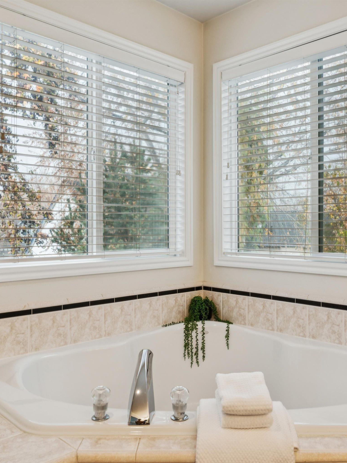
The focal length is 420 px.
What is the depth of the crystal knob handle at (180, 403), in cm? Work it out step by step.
Edges: (179, 386), (179, 421)
Actual size: about 11.0 cm
Size in pixels = 421 - 386 = 35 px
Distance from the camera = focal length * actual size / size in pixels = 420 * 11.0 / 35 = 132.0 cm
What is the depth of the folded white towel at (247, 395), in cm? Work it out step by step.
Edges: (216, 392), (269, 392)
Actual size: about 15.8 cm
Size in pixels = 269 - 216 = 53 px
Distance from the camera = focal length * actual size / size in pixels = 420 * 15.8 / 53 = 125.2 cm
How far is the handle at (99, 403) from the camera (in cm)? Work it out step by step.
Edges: (100, 385), (100, 421)
Actual size: about 11.1 cm
Size in pixels = 421 - 385 = 36 px
Distance from the camera = focal length * actual size / size in pixels = 420 * 11.1 / 36 = 129.5 cm
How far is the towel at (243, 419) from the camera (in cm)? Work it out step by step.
Edges: (216, 400), (272, 423)
Actual size: about 18.6 cm
Size in pixels = sqrt((272 - 216)^2 + (423 - 400)^2) = 61 px
Distance from the camera = focal length * actual size / size in pixels = 420 * 18.6 / 61 = 128.1 cm
